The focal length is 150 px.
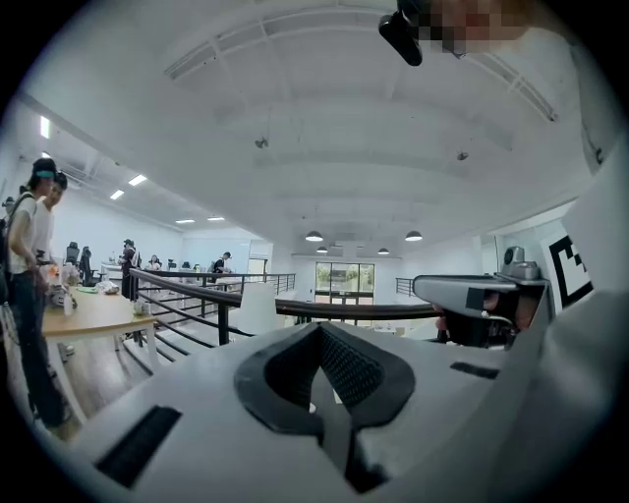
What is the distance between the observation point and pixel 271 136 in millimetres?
2409

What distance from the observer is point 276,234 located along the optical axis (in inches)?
211.29

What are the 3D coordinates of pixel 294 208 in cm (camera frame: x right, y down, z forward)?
(-76.8, -153.6, 540.5)

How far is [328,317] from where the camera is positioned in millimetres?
752

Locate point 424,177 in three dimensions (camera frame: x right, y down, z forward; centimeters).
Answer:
(277.0, -184.5, 305.8)

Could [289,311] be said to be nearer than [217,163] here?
Yes

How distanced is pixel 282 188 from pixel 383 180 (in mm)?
2942

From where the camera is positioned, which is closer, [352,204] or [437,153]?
[437,153]

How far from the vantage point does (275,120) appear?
6.731 ft

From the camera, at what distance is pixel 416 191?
3664mm

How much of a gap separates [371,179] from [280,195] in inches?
114.89

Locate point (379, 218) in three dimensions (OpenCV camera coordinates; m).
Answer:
(2.484, -1.198, 5.363)

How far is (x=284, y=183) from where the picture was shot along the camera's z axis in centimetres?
409.1

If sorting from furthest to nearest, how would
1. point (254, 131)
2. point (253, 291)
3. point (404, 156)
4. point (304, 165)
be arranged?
point (304, 165), point (404, 156), point (254, 131), point (253, 291)

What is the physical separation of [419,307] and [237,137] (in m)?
3.70

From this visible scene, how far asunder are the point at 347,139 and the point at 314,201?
2.52 metres

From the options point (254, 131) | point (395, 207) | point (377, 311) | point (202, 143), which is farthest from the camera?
point (395, 207)

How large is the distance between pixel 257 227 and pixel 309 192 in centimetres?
191.0

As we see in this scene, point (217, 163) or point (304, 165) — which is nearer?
point (217, 163)

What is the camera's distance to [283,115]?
1960 mm

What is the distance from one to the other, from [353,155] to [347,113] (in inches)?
41.27

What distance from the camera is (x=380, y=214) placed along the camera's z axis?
5.28 meters

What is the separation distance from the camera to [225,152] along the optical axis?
7.686ft
